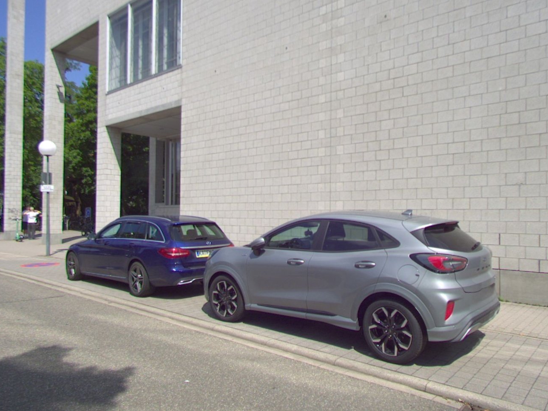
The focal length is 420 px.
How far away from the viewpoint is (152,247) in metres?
7.66

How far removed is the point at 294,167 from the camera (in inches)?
398

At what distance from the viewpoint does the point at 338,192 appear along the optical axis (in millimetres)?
9251

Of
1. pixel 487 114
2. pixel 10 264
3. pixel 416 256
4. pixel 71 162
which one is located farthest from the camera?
pixel 71 162

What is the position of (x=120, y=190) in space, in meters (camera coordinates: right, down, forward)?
(-6.01, -0.58, 17.00)

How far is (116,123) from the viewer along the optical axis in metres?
16.0

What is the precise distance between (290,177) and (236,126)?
7.88ft

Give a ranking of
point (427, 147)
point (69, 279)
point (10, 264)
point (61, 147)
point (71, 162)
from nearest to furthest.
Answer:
point (427, 147) → point (69, 279) → point (10, 264) → point (61, 147) → point (71, 162)

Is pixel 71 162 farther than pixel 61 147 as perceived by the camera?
Yes

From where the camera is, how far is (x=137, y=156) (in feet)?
121

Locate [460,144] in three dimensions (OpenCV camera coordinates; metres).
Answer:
(3.38, -1.06, 7.49)

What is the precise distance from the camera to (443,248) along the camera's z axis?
4149 millimetres

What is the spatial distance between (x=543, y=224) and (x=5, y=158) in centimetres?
3179

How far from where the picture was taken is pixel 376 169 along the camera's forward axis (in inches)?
340

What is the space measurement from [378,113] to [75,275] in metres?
7.41

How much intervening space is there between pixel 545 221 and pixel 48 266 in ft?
41.7

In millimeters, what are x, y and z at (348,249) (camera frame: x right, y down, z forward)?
(849, 489, 4781)

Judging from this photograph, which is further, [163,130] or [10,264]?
[163,130]

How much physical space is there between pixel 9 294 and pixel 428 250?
311 inches

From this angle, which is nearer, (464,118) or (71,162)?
(464,118)

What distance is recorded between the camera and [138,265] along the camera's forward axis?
7.79 m

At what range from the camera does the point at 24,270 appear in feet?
39.6

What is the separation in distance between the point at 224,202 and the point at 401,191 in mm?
5260
